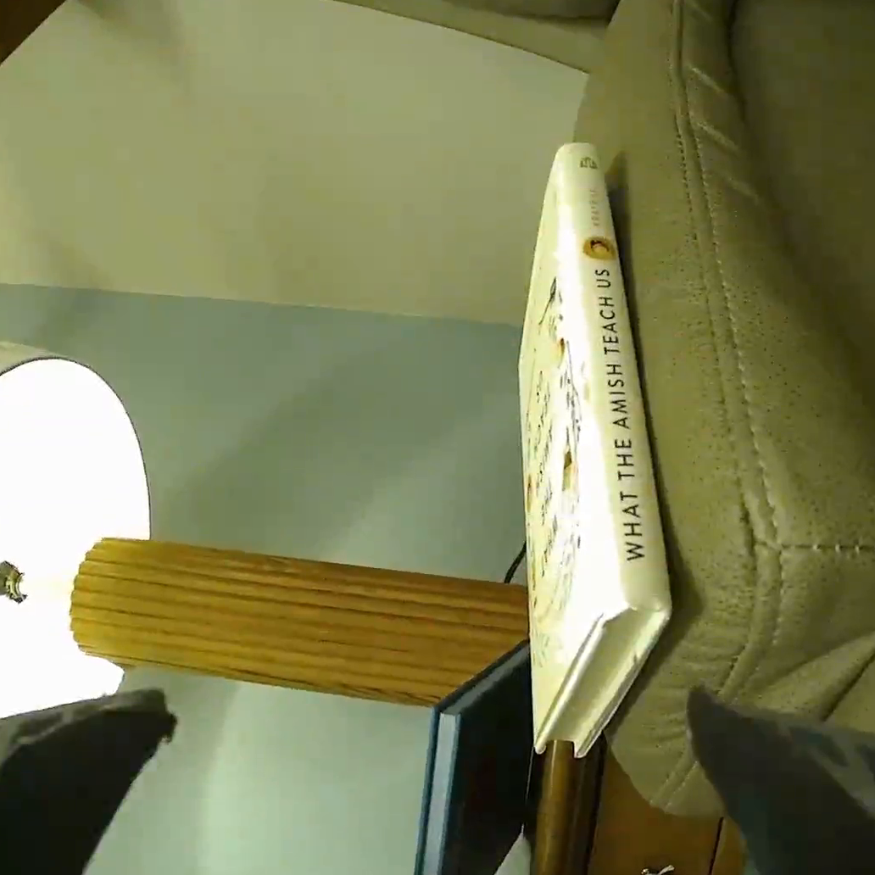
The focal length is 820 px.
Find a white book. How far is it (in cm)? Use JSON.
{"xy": [596, 424], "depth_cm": 23.1}
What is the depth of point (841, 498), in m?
0.183
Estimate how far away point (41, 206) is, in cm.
148.0
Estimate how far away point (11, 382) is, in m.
0.806
